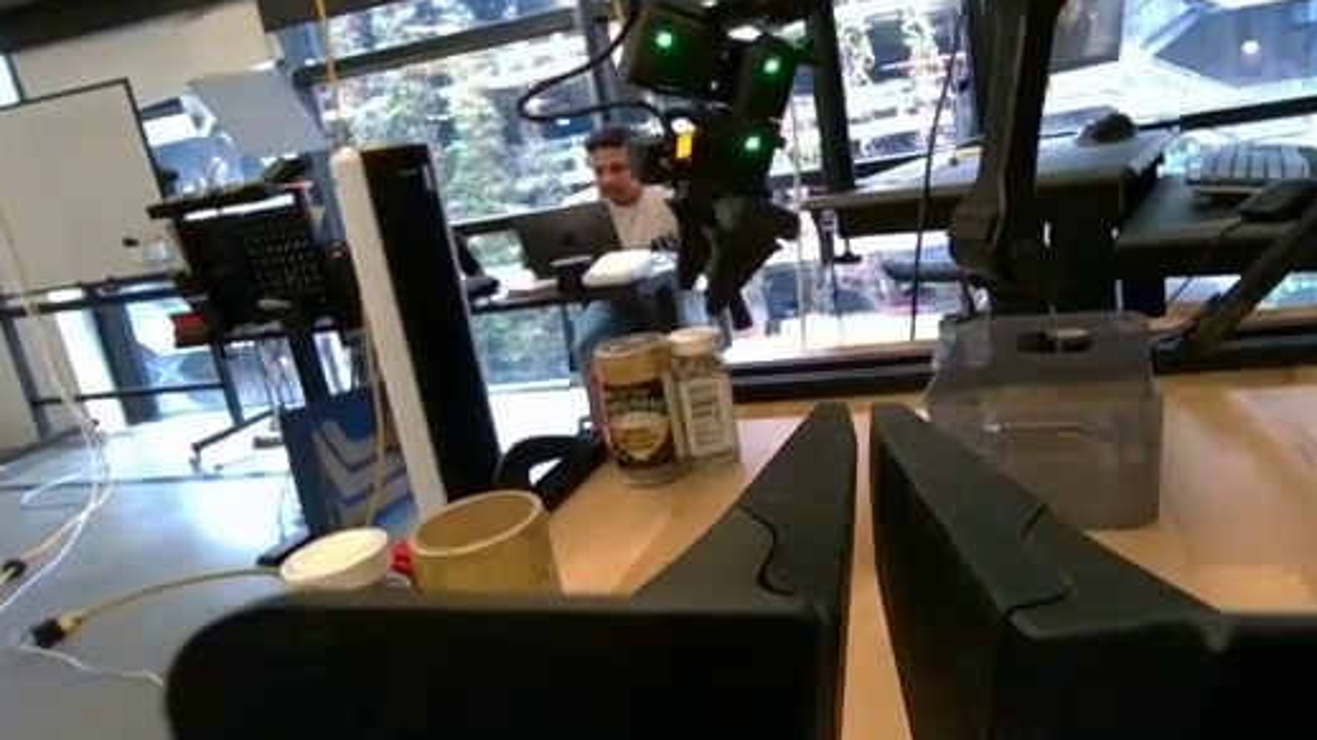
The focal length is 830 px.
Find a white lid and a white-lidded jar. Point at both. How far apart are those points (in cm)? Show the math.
White lid: pixel (341, 560), depth ≈ 35.8 cm
White-lidded jar: pixel (692, 342), depth ≈ 64.8 cm
Offset in the image plane ≈ 15.3 cm
Depth offset = 64.8 - 35.8 = 29.0 cm
Total distance = sqrt(offset in the image plane^2 + depth offset^2) = sqrt(15.3^2 + 29.0^2) = 32.8 cm
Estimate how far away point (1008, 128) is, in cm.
69.0
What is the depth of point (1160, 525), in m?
0.477
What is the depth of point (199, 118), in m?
3.631
